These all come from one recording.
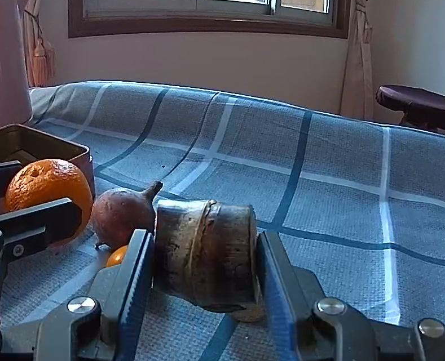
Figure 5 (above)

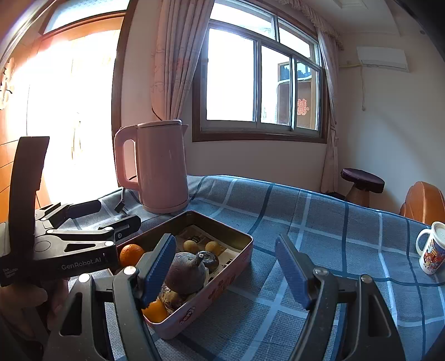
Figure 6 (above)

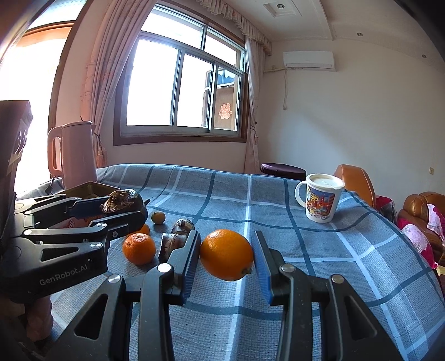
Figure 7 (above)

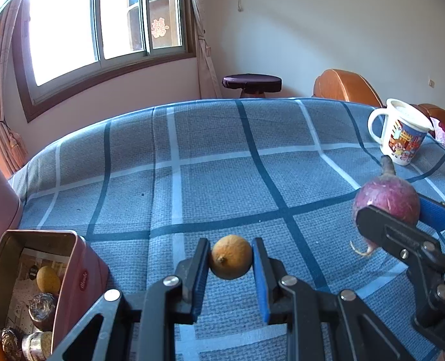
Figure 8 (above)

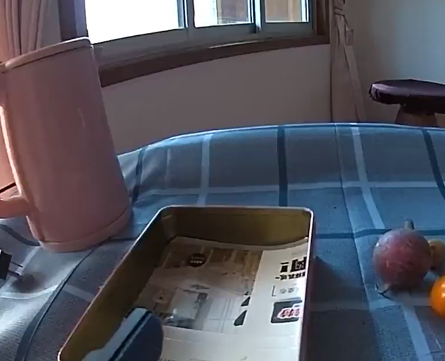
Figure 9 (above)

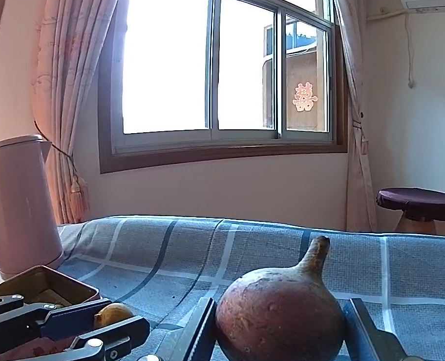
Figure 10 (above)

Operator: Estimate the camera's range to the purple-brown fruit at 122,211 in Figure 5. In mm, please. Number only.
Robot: 239
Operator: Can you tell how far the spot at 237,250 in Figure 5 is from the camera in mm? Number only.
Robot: 109
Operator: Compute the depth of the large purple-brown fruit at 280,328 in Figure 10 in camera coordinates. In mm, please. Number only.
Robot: 85
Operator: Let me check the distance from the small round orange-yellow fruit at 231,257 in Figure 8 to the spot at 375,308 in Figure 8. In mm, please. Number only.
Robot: 127
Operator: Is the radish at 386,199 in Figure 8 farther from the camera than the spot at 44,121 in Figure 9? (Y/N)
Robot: N.
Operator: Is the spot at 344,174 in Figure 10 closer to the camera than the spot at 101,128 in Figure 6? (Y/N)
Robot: N.
